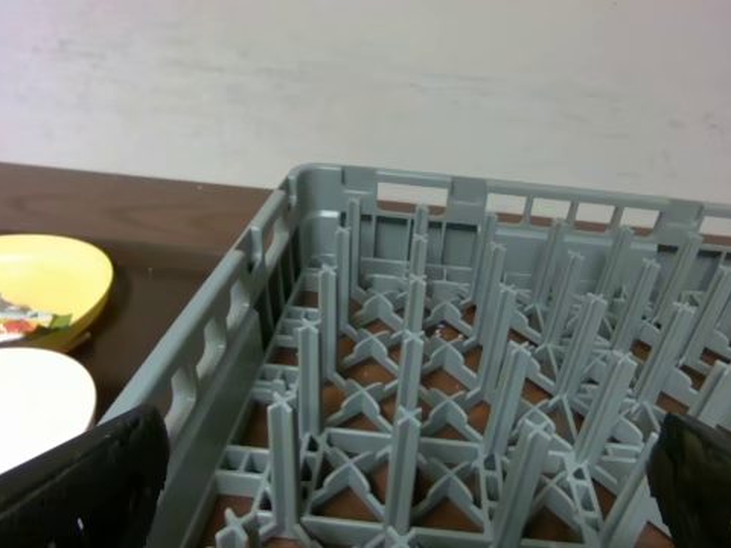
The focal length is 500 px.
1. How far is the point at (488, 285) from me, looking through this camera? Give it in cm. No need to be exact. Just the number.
35
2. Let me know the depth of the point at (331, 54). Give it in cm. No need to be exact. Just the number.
54
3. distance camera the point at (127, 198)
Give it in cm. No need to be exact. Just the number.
58
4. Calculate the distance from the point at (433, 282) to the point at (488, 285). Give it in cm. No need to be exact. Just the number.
8
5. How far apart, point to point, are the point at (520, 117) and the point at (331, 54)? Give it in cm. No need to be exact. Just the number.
22
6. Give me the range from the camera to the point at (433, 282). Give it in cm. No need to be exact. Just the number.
42
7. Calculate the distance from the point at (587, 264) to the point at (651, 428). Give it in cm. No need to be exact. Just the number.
16
